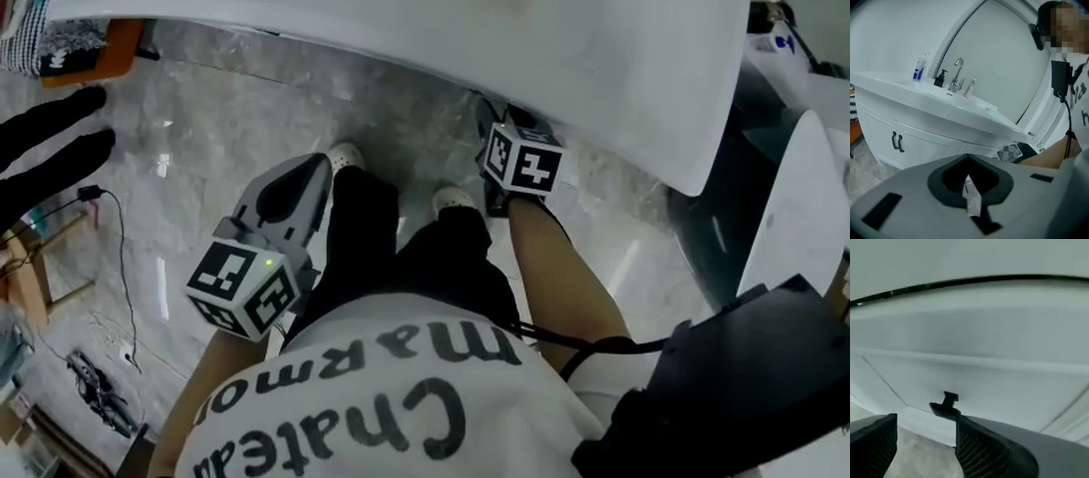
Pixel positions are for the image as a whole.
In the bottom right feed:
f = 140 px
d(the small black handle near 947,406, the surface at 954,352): 7.4 cm
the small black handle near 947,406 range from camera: 13.3 cm
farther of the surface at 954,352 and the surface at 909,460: the surface at 909,460
